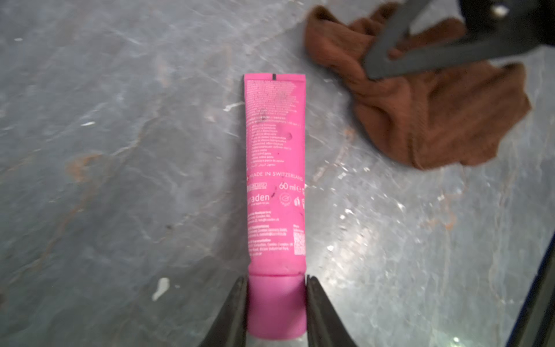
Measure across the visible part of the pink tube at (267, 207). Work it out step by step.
Real size: about 3.0 cm
Edges: (247, 207), (304, 207)
Size in pixels = 304 - 247 = 57 px
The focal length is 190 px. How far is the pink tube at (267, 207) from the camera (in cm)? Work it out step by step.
Distance = focal length * real size / size in pixels = 190 * 3.0 / 57 = 10.0 cm
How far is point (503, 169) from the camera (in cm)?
17.2
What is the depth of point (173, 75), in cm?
13.9
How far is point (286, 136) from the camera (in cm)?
11.3
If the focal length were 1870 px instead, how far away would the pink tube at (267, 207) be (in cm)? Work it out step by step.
Distance = focal length * real size / size in pixels = 1870 * 3.0 / 57 = 98.4 cm
